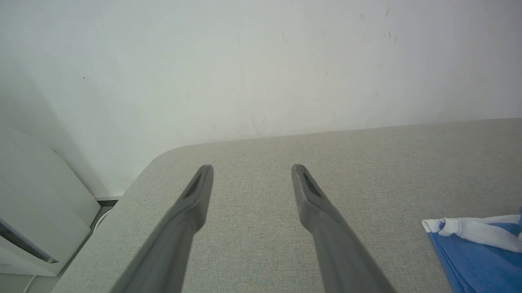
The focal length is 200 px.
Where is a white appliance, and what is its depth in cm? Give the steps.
Location: (49, 206)
Edge pixels: (49, 148), (49, 275)
Size in the image = 275 − 148 = 127 px
True size ≈ 44.3 cm
Distance from the camera = focal length × true size / size in the image = 200 × 44.3 / 127 = 69.8 cm
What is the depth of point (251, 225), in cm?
29.3
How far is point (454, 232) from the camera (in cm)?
22.1
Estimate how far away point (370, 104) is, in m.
0.624
